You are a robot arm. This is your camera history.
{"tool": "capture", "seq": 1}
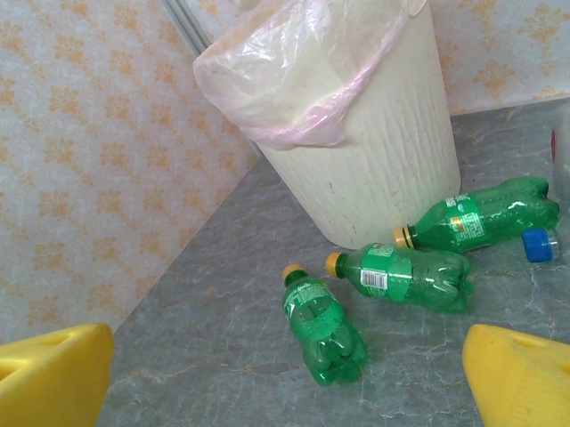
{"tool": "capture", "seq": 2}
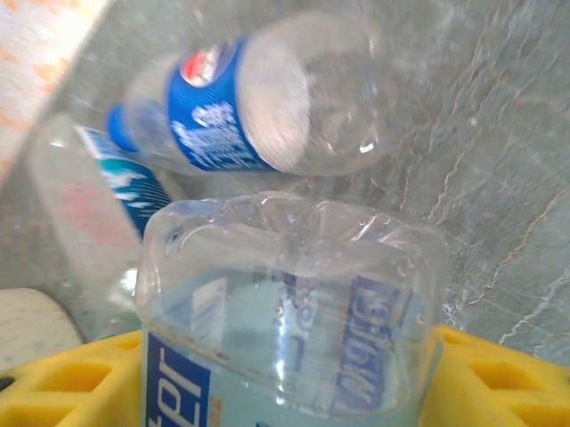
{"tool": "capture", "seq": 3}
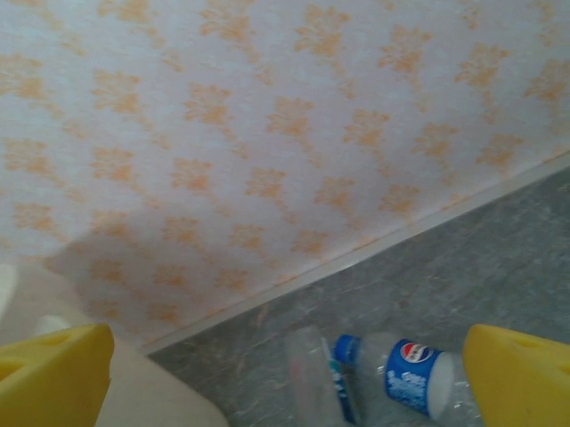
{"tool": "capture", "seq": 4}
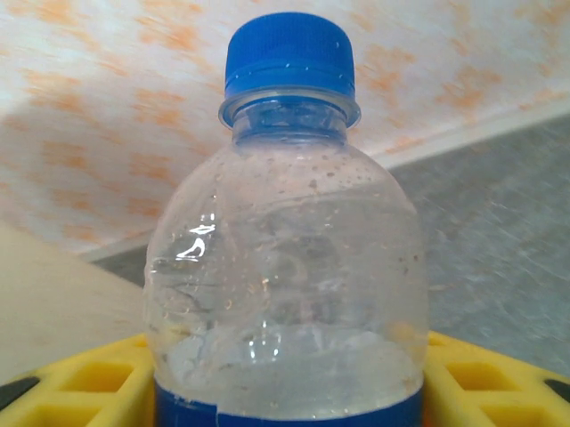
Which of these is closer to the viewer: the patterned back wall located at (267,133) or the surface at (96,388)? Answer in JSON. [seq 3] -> {"value": "surface at (96,388)"}
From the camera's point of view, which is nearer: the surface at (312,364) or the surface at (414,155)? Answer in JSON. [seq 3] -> {"value": "surface at (312,364)"}
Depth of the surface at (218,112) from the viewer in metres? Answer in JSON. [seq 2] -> {"value_m": 0.136}
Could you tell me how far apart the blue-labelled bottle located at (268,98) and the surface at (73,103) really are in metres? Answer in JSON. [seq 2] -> {"value_m": 0.244}
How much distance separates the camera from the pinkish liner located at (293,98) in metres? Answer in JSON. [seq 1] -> {"value_m": 0.314}
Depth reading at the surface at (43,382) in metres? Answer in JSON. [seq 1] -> {"value_m": 0.068}
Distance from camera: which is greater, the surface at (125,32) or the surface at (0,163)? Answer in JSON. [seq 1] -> {"value": "surface at (125,32)"}
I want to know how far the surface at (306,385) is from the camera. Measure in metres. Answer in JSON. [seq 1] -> {"value_m": 0.371}
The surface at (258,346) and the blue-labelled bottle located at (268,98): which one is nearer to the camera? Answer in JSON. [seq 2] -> {"value": "surface at (258,346)"}
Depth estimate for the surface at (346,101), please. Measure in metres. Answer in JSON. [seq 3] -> {"value_m": 0.400}
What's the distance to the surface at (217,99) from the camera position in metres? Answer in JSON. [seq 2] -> {"value_m": 0.135}
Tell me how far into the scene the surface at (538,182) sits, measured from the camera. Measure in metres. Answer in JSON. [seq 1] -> {"value_m": 0.346}
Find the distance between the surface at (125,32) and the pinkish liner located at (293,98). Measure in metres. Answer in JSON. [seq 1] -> {"value_m": 0.579}
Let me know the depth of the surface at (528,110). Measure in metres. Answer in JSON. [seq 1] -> {"value_m": 0.523}
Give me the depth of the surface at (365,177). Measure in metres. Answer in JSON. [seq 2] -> {"value_m": 0.165}
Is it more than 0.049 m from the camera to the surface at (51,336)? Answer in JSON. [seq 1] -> {"value": true}
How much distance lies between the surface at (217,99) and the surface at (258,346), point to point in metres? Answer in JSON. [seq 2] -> {"value_m": 0.100}
